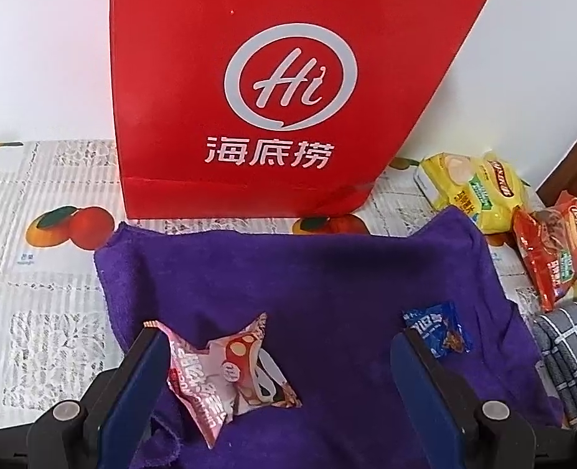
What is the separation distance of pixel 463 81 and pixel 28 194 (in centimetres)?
48.2

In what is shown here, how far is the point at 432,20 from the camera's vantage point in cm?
20.0

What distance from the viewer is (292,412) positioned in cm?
24.2

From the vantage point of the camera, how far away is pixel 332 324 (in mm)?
294

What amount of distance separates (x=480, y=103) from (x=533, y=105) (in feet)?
0.339

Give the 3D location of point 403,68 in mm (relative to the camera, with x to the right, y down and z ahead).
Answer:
(77, -110, 231)

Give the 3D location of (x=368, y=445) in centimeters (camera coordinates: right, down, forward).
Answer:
(5.7, 14.9, 23.8)

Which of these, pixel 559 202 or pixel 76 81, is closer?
pixel 76 81

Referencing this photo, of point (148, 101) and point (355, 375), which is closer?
point (148, 101)

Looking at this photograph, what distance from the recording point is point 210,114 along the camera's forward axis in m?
0.237

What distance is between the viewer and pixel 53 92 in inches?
12.01

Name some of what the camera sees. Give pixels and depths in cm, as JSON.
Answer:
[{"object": "purple towel", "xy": [323, 338], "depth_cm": 28.5}, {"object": "red paper bag", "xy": [287, 52], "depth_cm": 20.6}]

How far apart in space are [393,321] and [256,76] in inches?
8.66

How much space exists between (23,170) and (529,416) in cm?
52.6

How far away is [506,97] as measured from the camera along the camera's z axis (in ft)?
1.392

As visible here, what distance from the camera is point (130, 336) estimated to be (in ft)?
0.712

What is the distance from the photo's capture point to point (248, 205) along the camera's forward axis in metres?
0.326

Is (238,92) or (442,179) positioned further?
(442,179)
